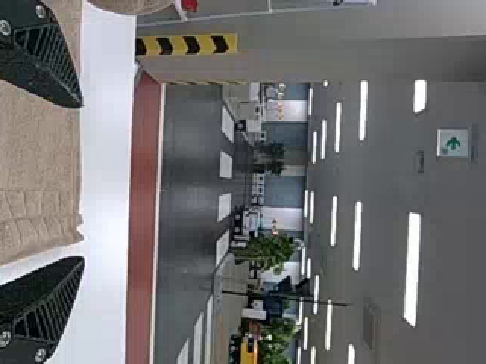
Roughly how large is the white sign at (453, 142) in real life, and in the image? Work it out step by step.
True size ≈ 22.5 cm
Edges: (453, 129), (453, 156)
Apparent size = 156 - 129 = 27 px
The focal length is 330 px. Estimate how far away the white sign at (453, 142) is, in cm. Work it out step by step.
Depth = focal length × true size / apparent size = 330 × 22.5 / 27 = 275.0 cm
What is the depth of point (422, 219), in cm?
352.6
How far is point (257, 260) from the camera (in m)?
8.735
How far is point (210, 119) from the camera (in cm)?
561.3
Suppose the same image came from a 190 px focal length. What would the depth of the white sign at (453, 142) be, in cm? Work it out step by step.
Depth = focal length × true size / apparent size = 190 × 22.5 / 27 = 158.3 cm
